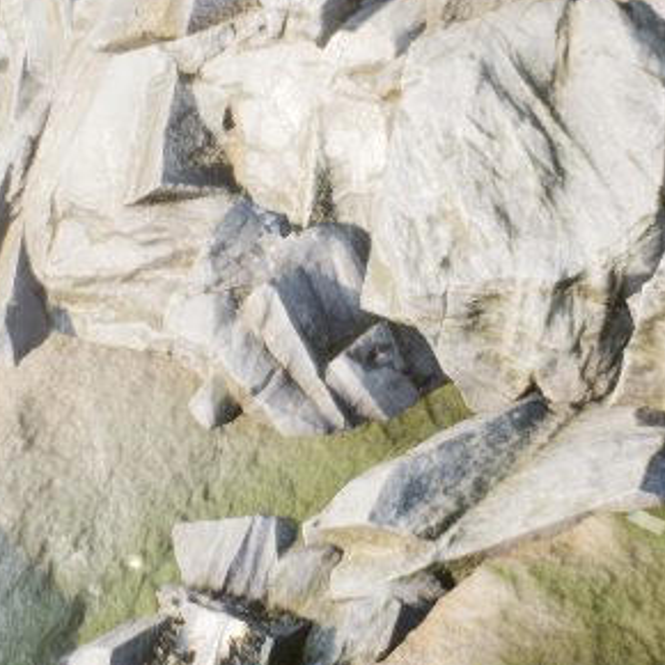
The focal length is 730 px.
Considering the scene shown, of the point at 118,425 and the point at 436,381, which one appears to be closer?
the point at 436,381

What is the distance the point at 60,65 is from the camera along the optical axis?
61.5 feet

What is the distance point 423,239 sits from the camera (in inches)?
465

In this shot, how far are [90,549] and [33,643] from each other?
1.54 meters

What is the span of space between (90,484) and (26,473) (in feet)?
5.07

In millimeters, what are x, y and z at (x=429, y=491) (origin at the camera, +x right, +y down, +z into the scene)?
(1257, 2053, 10497)

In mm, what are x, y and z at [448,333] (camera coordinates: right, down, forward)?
(1747, -62, 11726)

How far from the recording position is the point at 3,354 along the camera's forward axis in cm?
1629

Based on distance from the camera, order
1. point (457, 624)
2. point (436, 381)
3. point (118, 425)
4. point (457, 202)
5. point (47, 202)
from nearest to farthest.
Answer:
1. point (457, 624)
2. point (457, 202)
3. point (436, 381)
4. point (118, 425)
5. point (47, 202)

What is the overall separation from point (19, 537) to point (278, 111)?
9486 millimetres

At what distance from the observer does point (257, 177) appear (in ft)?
49.2

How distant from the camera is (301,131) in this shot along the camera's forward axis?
579 inches

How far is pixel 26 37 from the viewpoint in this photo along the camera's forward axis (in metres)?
20.8

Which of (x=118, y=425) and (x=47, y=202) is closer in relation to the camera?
(x=118, y=425)

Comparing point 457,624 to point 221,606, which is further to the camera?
point 221,606

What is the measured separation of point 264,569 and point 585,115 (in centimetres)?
825

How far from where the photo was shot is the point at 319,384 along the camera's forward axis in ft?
42.0

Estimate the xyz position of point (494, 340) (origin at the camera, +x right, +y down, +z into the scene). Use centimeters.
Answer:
(240, 4, 1158)

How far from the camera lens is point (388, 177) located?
1266cm

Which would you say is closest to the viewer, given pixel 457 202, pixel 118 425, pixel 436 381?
pixel 457 202

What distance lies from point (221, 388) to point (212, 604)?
4029 millimetres

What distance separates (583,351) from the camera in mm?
10931

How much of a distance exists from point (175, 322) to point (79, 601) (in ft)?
17.4
